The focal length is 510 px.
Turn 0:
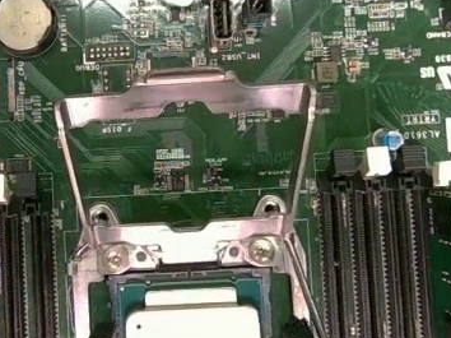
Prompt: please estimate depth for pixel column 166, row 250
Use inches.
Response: 6.3 inches

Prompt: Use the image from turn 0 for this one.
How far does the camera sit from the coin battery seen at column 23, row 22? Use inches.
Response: 6.1 inches

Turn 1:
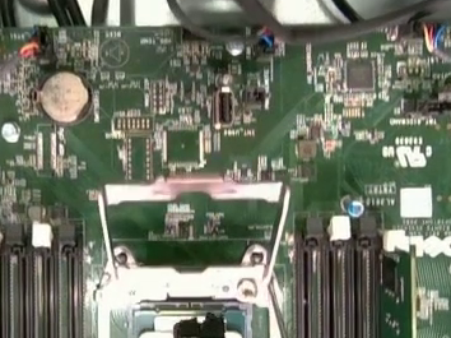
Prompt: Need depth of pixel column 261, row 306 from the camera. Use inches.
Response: 8.4 inches

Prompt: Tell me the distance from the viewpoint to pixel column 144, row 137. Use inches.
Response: 8.2 inches

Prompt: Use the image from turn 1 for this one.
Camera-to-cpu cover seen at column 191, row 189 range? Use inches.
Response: 8.3 inches

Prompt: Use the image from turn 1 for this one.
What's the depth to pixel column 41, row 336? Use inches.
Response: 8.1 inches

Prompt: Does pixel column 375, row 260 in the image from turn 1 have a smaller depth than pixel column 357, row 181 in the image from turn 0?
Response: No

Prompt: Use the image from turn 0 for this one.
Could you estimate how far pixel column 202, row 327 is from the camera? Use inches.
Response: 6.3 inches

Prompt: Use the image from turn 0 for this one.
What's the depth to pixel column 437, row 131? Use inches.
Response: 7.0 inches

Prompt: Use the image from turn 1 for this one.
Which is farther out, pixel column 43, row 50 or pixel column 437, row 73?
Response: Pixel column 437, row 73

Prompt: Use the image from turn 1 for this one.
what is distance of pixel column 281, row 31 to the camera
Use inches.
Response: 7.3 inches

